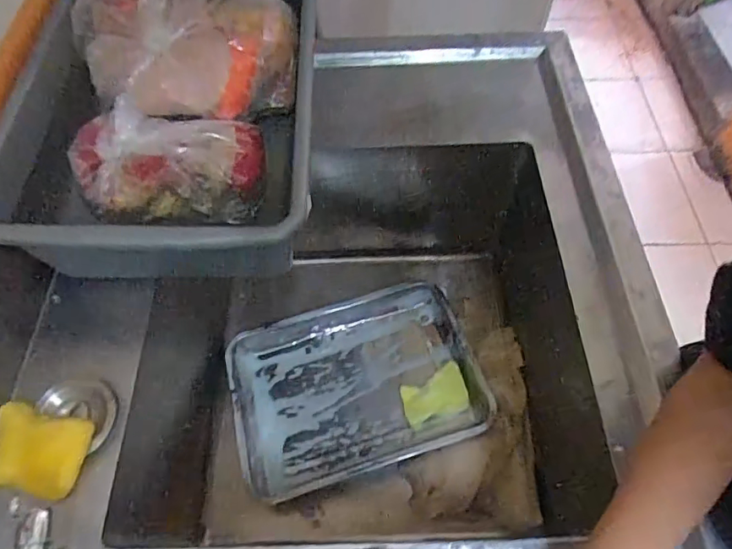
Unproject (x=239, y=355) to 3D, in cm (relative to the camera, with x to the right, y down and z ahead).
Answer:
(-21.8, 13.9, 85.8)

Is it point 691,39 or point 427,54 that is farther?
point 691,39

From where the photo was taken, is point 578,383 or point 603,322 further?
point 578,383

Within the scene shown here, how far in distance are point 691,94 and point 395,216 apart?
60.72 inches

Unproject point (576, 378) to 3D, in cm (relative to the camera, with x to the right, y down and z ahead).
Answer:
(31.3, 15.5, 73.9)

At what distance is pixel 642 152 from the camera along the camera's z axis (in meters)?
1.765

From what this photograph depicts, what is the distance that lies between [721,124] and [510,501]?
1.636 metres

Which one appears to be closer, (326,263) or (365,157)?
(365,157)

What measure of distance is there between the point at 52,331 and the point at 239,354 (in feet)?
0.933

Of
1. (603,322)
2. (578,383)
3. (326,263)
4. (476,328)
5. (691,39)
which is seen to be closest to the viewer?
(603,322)

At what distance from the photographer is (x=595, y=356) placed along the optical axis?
53.8 centimetres

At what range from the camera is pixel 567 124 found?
0.712 meters

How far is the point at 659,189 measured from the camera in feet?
5.592

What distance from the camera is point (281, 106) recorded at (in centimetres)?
62.0

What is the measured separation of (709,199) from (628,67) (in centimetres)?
59.8

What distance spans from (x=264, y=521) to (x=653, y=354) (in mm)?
586

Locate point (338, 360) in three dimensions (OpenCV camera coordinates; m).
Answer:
(-0.047, 0.148, 0.857)

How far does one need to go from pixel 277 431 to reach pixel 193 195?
16.71 inches

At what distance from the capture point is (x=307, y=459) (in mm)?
761

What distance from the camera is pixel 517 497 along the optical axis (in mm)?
716

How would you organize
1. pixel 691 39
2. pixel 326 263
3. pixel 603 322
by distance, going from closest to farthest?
pixel 603 322 → pixel 326 263 → pixel 691 39

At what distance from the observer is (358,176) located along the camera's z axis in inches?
30.91

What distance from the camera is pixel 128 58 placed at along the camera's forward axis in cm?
57.9
